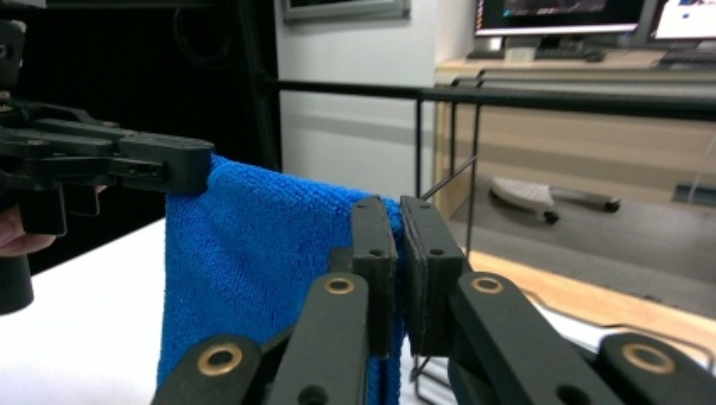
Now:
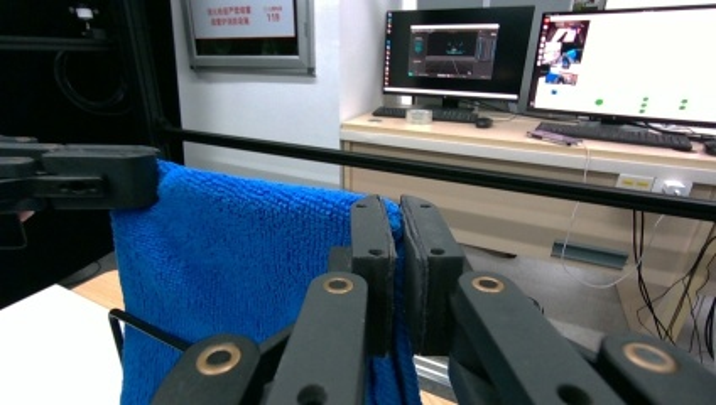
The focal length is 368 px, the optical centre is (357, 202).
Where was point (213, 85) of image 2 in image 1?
[306, 37]
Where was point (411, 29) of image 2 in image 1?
out of view
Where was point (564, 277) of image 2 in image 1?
[677, 232]
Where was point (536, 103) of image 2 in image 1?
[658, 33]
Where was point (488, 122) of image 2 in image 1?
[601, 56]
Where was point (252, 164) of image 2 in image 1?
[342, 115]
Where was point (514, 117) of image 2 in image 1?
[629, 51]
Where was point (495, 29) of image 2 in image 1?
out of view
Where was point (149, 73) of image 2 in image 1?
[251, 26]
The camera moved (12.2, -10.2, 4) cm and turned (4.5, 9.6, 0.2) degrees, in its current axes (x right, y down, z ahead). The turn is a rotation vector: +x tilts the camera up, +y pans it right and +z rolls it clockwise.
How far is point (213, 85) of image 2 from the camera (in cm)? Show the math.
In image 1: (306, 37)
Lens distortion: small
With the camera's turn undone = (306, 37) rotated by (-4.5, -9.6, -0.2) degrees = (243, 65)
Parallax in x = 243 - 213 = 30 px
Pixels from centre = 243 - 357 = -114 px
Depth = (focal length * move right - pixels from centre * move ahead) / parallax = (368 * 12.2 - (-114) * 4) / 30 = (4489.6 - (-456)) / 30 = 4945.6 / 30 = 164.9 cm
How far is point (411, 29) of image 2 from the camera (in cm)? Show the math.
In image 1: out of view, so can't triangulate
Depth by eye: about 161.0 cm
